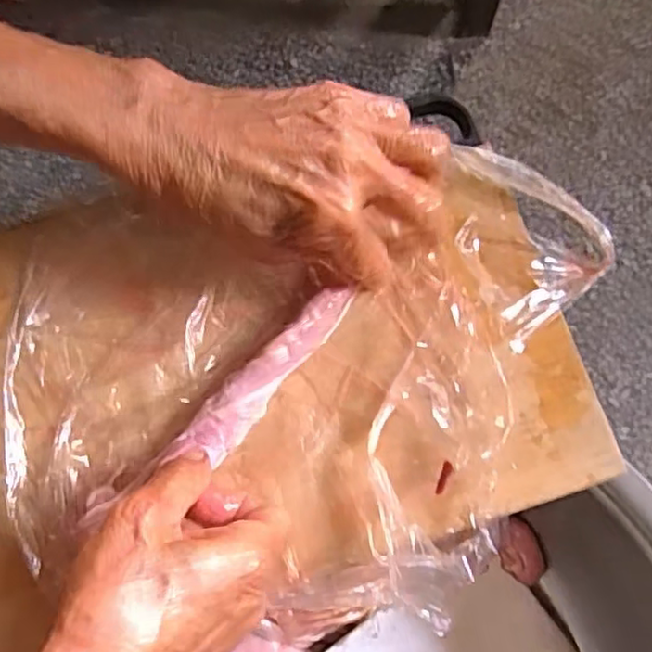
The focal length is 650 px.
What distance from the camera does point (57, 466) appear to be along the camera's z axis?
32.0 centimetres

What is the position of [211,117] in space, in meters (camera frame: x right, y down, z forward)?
(-0.048, -0.086, 0.268)

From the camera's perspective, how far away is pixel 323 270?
0.350 m

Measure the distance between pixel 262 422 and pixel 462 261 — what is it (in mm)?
136

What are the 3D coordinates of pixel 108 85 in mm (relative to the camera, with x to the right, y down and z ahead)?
(-87, -96, 256)

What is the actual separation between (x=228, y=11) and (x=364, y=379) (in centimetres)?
37.6

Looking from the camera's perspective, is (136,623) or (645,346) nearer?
(136,623)

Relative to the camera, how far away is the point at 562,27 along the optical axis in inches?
21.39

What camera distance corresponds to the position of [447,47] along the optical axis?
532mm

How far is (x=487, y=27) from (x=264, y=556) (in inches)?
17.64

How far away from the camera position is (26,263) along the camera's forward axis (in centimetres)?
34.6

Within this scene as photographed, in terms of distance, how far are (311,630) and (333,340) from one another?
20.0 centimetres

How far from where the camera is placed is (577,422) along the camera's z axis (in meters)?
0.331

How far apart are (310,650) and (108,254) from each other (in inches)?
11.18

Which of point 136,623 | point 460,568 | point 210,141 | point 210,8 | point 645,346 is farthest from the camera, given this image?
point 210,8

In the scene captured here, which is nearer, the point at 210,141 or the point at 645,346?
the point at 210,141

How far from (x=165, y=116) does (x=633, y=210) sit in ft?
1.287

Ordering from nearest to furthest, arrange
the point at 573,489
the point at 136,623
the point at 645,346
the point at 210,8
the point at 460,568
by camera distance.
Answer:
the point at 136,623
the point at 460,568
the point at 573,489
the point at 645,346
the point at 210,8

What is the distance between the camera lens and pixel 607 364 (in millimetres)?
482

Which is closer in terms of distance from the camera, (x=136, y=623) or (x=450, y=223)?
(x=136, y=623)

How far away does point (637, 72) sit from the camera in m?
0.535

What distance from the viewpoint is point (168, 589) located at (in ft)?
0.763

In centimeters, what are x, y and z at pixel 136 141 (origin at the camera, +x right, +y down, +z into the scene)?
(-7.6, -7.4, 25.6)
